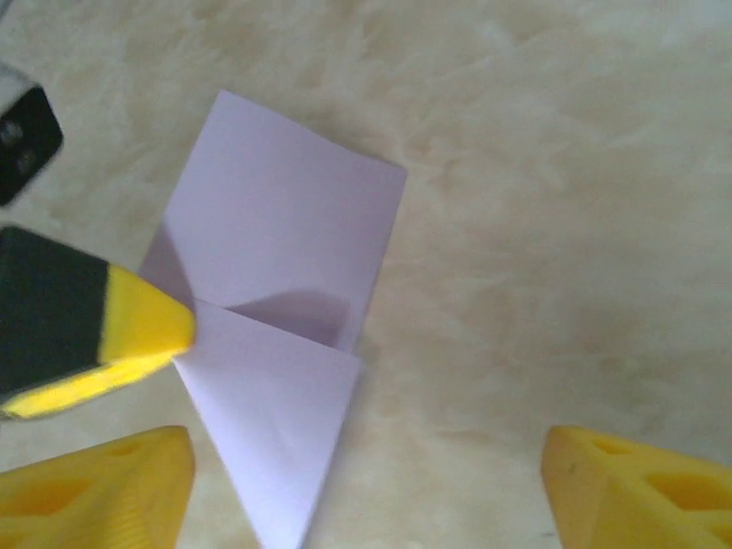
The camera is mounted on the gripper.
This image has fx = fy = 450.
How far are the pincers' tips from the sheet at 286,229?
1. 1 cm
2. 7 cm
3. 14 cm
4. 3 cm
3
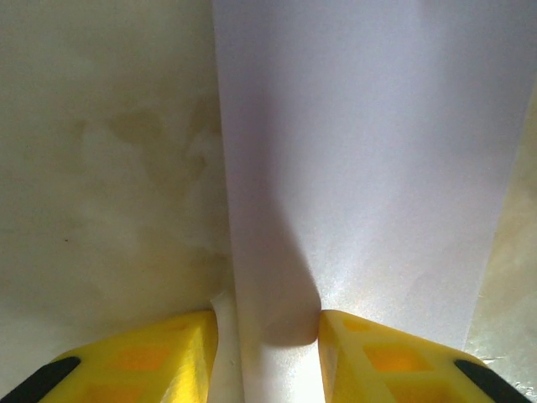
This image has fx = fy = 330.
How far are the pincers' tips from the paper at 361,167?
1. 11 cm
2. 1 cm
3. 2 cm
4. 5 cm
4
